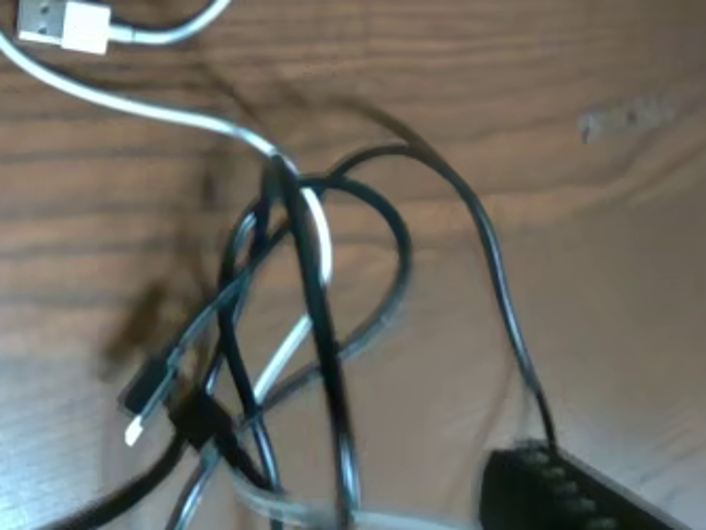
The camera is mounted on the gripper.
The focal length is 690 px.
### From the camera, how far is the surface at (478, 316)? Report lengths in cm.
32.2 cm.

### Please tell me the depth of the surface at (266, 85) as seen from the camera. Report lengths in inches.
9.3 in.

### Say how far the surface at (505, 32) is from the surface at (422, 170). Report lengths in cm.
7.6 cm.

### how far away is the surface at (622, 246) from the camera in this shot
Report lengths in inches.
15.2 in.

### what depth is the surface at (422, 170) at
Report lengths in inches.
11.4 in.

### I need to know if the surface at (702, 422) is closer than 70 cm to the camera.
Yep.

